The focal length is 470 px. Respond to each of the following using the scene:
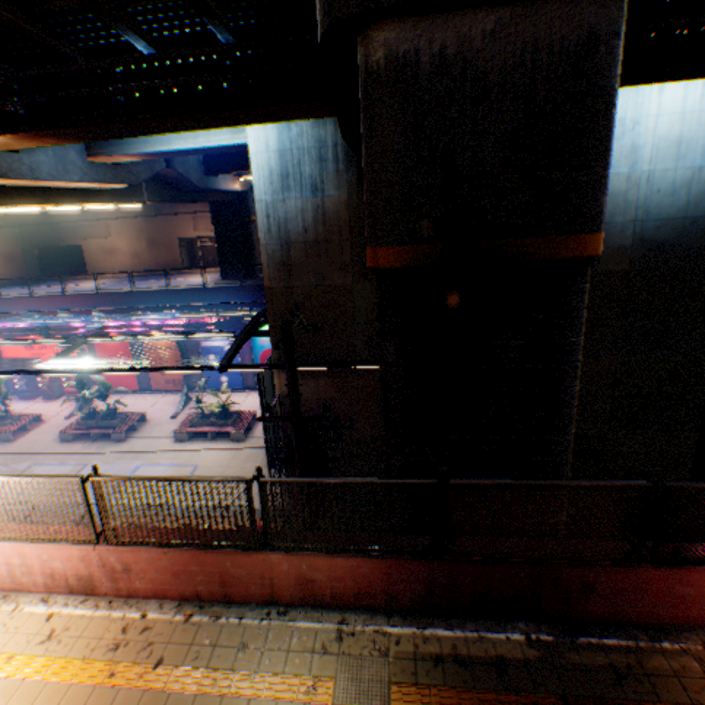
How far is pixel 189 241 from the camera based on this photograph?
51306 mm

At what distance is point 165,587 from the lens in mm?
7068

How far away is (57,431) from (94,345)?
6827mm

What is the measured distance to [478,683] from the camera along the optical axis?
587cm

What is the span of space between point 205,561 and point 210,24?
958 centimetres

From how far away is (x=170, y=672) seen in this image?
19.8ft

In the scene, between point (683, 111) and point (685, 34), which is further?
point (683, 111)

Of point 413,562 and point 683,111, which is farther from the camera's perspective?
point 683,111

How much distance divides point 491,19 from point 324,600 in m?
8.13

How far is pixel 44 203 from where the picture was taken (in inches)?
614

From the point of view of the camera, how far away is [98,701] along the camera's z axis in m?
5.68

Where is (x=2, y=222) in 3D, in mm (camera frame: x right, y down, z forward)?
(-39485, -14611, 49758)

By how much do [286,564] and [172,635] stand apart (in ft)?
6.29

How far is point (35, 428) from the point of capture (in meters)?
27.2

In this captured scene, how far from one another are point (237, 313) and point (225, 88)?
1355 cm

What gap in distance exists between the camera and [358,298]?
16.8 metres

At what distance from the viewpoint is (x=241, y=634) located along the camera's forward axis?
6.58m

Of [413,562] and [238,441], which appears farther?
[238,441]

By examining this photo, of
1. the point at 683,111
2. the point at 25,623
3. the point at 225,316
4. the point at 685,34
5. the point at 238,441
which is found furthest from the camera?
the point at 238,441

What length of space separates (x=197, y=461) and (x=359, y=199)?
49.2ft

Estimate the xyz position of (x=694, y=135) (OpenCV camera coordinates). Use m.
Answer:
(10.06, -6.49, 14.65)

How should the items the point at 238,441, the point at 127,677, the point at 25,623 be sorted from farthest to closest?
the point at 238,441, the point at 25,623, the point at 127,677

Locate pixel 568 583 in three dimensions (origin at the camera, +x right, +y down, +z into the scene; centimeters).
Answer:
(286, 310, 649)
